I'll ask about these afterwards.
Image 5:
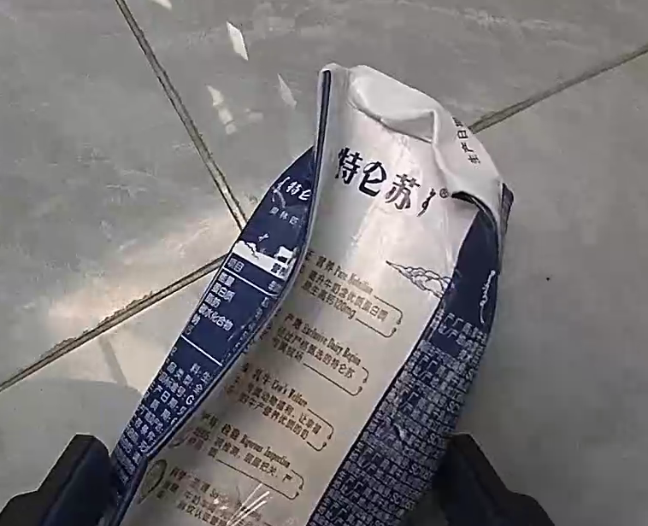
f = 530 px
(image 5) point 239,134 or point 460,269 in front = point 460,269
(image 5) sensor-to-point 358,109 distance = 111 millimeters
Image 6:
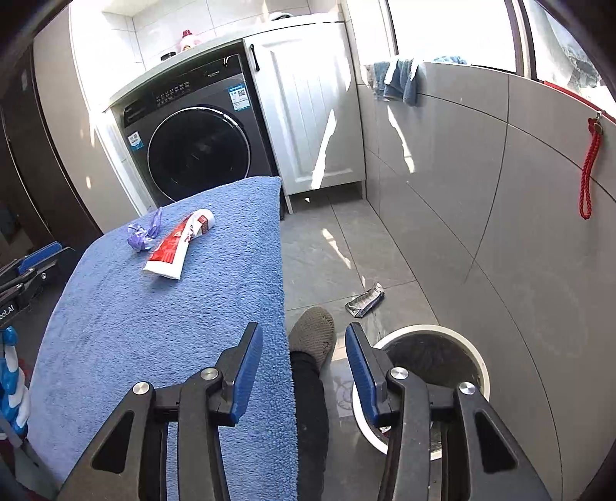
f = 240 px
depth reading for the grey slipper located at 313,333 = 630 millimeters
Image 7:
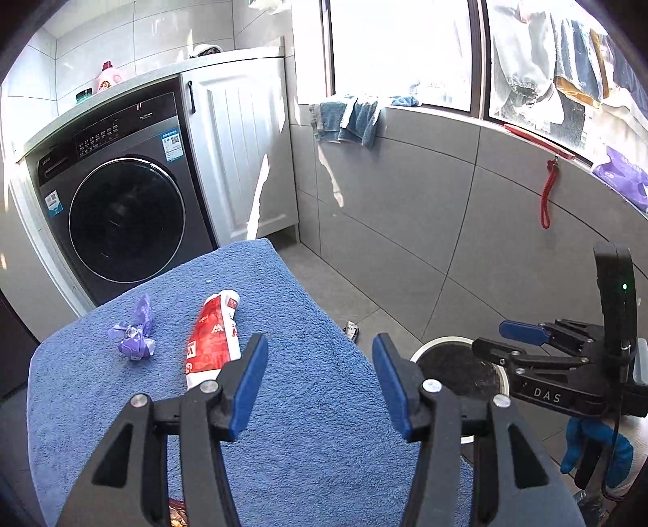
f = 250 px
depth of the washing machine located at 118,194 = 598 millimeters
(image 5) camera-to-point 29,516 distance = 71 millimeters
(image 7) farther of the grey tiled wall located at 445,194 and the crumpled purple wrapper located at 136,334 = the grey tiled wall
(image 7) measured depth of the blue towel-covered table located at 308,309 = 317 millimeters
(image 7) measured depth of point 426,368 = 519 millimeters
